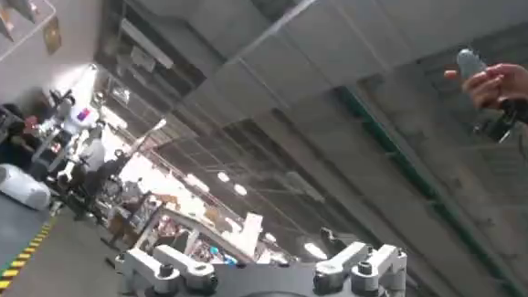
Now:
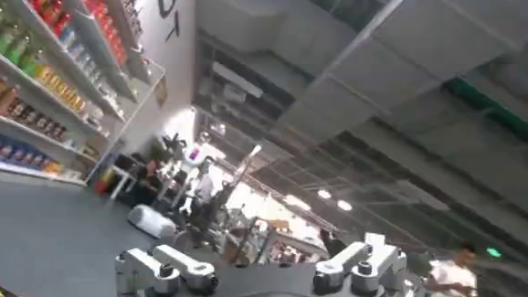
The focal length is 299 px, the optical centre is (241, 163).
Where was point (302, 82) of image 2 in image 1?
[215, 62]
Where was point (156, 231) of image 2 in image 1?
[23, 196]
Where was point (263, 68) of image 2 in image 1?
[177, 38]
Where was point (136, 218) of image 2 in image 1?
out of view
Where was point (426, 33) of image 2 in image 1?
[326, 39]
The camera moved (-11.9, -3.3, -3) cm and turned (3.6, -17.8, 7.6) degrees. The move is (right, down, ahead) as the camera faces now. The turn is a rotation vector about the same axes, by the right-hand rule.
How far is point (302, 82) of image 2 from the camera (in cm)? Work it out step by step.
In image 1: (215, 62)
Lens distortion: small
Corrected for the turn = (215, 62) rotated by (-3.6, 17.8, -7.6) degrees = (296, 79)
Parallax in x = 296 - 302 = -6 px, too small to triangulate
Estimated depth ≈ 502.7 cm
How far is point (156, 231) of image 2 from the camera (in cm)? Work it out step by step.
In image 1: (23, 196)
Lens distortion: small
Corrected for the turn = (23, 196) rotated by (-3.6, 17.8, -7.6) degrees = (147, 228)
Parallax in x = 147 - 156 = -9 px, too small to triangulate
Estimated depth ≈ 348.0 cm
